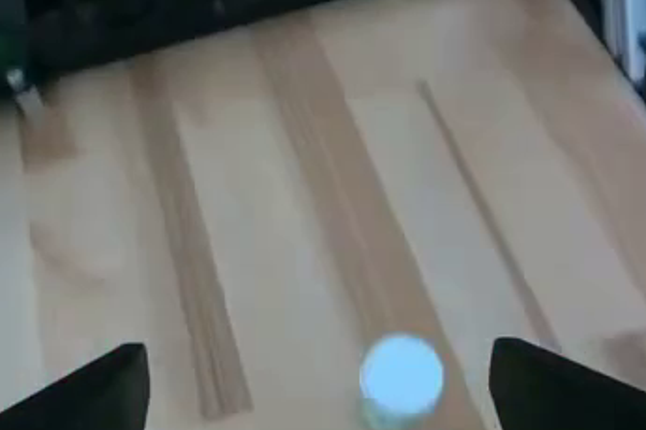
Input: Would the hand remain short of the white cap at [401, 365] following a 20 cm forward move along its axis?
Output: no
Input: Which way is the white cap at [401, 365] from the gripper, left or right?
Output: right
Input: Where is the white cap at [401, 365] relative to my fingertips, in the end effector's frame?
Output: right by 3.6 cm, down by 4.5 cm and forward by 8.0 cm
